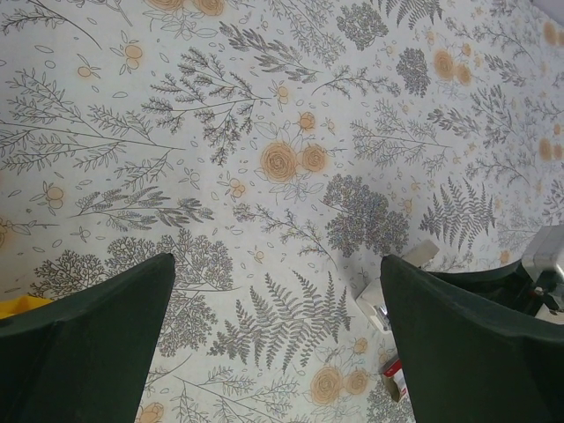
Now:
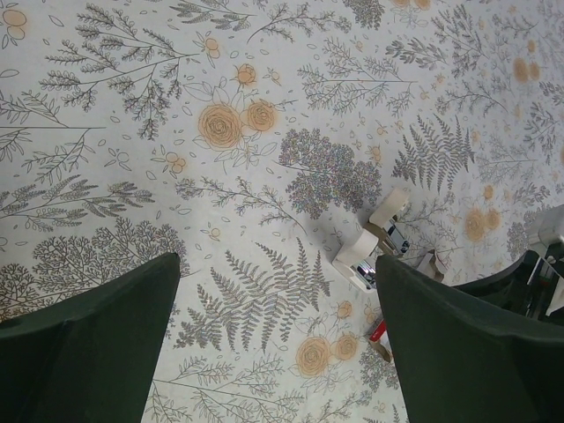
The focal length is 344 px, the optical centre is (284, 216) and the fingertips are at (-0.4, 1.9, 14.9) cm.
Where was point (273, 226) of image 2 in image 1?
[310, 258]
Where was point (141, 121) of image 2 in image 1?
[215, 148]
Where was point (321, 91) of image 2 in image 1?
[367, 144]
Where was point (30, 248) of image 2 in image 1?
[106, 243]
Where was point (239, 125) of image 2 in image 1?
[294, 164]
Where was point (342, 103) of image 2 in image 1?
[384, 157]
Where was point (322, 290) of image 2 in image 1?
[343, 324]
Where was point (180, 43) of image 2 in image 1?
[257, 87]
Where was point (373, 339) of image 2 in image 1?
[387, 375]
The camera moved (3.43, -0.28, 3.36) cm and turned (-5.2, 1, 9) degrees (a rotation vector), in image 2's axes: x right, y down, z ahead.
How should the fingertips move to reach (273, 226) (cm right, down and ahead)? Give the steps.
Same point in image 1: (310, 258)
Lens distortion: small
Without the rotation = (310, 258) rotated by (5.2, -1, -9) degrees = (308, 223)
Disparity in x = 308 − 273 = 35 px
Pixels from centre = 308 − 284 = 24 px
Depth = (focal length × move right − pixels from centre × move ahead) / disparity = (344 × 3.43 − 24 × 3.36) / 35 = (1179.92 − 80.64) / 35 = 1099.28 / 35 = 31.4 cm
Right of the camera = (x − centre x) × depth / focal length = (273 − 284) × 31.4 / 344 = -1.0 cm
Down from the camera = (y − centre y) × depth / focal length = (226 − 216) × 31.4 / 344 = 0.9 cm
Offset = (right, down, depth) − fingertips = (-1.0, 0.9, 31.4) − (-0.4, 1.9, 14.9) = (-0.6, -1.0, 16.5) cm
Between the fingers? no
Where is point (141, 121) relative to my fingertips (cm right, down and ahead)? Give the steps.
Same point in image 1: (215, 148)
Lens distortion: small
Without the rotation = (215, 148) rotated by (5.2, -1, -9) degrees = (195, 127)
Disparity in x = 195 − 141 = 54 px
Pixels from centre = 195 − 284 = -89 px
Depth = (focal length × move right − pixels from centre × move ahead) / disparity = (344 × 3.43 − (-89) × 3.36) / 54 = (1179.92 − (-299.04)) / 54 = 1478.96 / 54 = 27.4 cm
Right of the camera = (x − centre x) × depth / focal length = (141 − 284) × 27.4 / 344 = -11.4 cm
Down from the camera = (y − centre y) × depth / focal length = (121 − 216) × 27.4 / 344 = -7.6 cm
Offset = (right, down, depth) − fingertips = (-11.4, -7.6, 27.4) − (-0.4, 1.9, 14.9) = (-11.0, -9.5, 12.5) cm
Between the fingers? no
